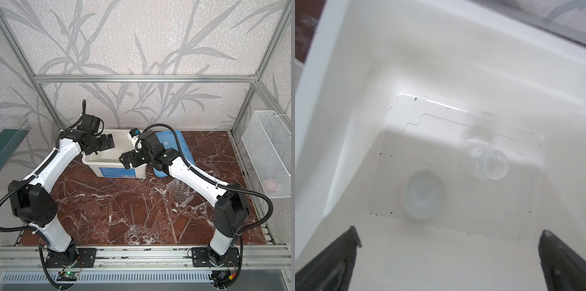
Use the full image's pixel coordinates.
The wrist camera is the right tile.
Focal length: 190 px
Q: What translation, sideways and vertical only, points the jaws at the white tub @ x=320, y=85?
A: 8.0 centimetres to the left; 6.1 centimetres up
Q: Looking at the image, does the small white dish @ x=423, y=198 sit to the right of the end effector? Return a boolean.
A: false
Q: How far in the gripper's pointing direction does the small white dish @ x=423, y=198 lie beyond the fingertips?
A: 14.3 centimetres
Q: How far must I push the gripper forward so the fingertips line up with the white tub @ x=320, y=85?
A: 6.0 centimetres
